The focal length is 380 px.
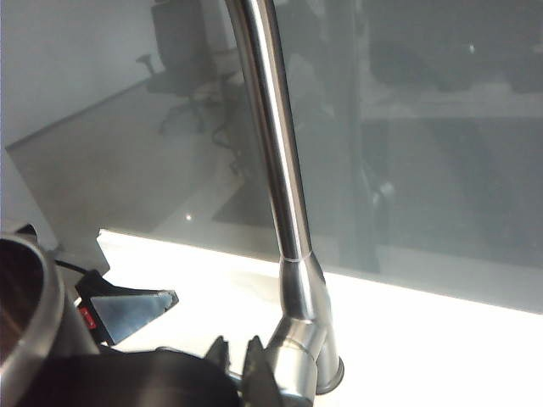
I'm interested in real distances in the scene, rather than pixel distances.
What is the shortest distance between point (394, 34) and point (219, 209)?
235 millimetres

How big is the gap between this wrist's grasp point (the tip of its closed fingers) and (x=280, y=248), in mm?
189

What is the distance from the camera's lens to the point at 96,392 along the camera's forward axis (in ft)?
0.234

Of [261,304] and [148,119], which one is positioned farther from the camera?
[261,304]

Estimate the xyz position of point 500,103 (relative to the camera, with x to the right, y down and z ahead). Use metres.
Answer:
(0.142, -0.063, 0.247)

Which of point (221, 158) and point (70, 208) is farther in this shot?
point (70, 208)

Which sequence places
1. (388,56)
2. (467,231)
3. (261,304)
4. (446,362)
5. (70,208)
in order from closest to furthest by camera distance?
1. (388,56)
2. (467,231)
3. (446,362)
4. (261,304)
5. (70,208)

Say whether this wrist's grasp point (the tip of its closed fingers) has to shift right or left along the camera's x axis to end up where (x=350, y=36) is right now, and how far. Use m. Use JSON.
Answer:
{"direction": "right", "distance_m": 0.059}

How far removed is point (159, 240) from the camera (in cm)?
48.1

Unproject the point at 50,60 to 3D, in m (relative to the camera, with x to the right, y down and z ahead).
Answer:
(-0.221, -0.139, 0.378)

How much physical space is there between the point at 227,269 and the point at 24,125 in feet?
0.973

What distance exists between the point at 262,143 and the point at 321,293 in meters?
0.130

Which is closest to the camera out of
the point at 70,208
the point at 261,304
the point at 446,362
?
the point at 446,362

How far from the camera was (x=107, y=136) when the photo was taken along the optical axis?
409mm

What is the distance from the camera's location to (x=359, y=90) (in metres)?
0.277

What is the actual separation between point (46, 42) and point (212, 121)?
0.182 meters

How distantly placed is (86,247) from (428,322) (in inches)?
18.28

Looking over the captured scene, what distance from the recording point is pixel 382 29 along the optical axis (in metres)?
0.249

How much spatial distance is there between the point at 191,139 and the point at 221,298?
19.9cm

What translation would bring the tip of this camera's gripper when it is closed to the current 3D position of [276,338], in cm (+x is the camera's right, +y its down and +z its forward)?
(0.9, 6.5, 19.2)

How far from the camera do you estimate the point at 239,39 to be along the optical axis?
0.686 ft

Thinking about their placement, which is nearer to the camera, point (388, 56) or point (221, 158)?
point (388, 56)

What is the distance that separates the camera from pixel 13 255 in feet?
0.331

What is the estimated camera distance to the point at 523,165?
262 mm

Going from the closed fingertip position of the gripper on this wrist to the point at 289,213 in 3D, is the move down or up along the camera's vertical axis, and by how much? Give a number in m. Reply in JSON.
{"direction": "up", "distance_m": 0.030}

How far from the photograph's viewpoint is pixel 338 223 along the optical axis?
350 mm

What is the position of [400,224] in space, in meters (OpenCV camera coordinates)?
(0.105, 0.019, 0.326)
